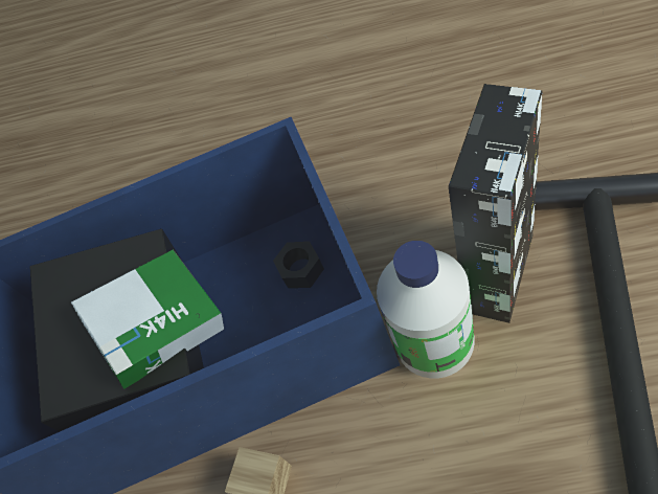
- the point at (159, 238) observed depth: 54 centimeters.
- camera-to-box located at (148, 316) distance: 48 centimeters.
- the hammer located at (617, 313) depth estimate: 49 centimeters.
